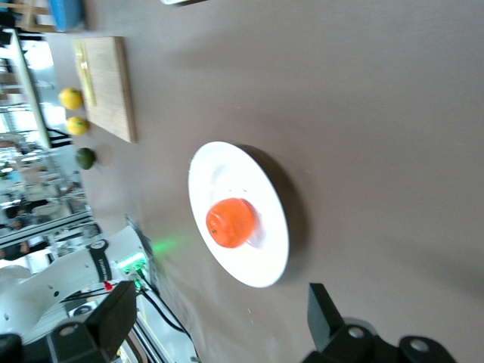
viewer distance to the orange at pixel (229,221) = 39.0 centimeters
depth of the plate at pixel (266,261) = 39.9 centimeters
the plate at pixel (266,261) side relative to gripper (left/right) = Right
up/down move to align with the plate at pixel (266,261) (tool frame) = Down by 7.4 centimeters
